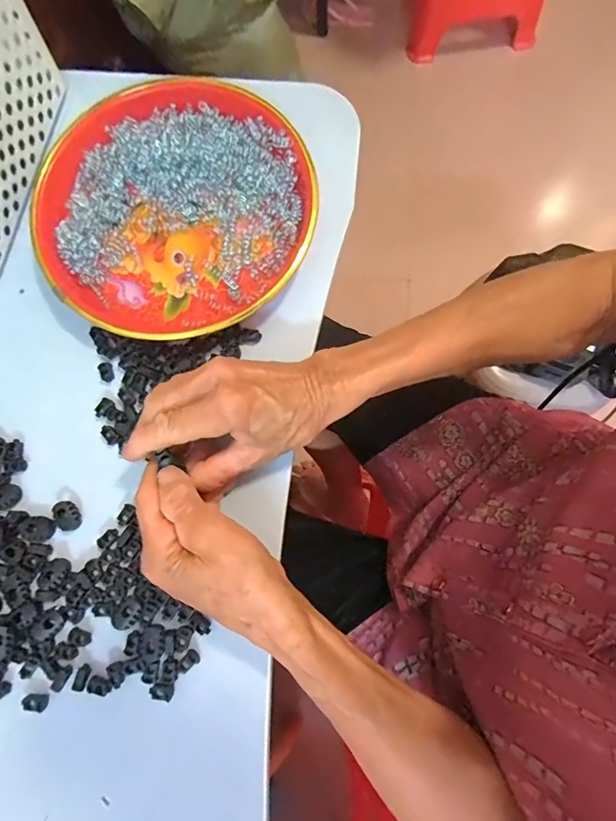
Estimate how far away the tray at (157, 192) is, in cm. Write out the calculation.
Opposite edges: (31, 209), (318, 209)
Actual size ≈ 23.2 cm
Apparent size = 318 - 31 = 287 px
Focal length ≈ 430 px
Depth = focal length * actual size / apparent size = 430 * 23.2 / 287 = 34.8 cm
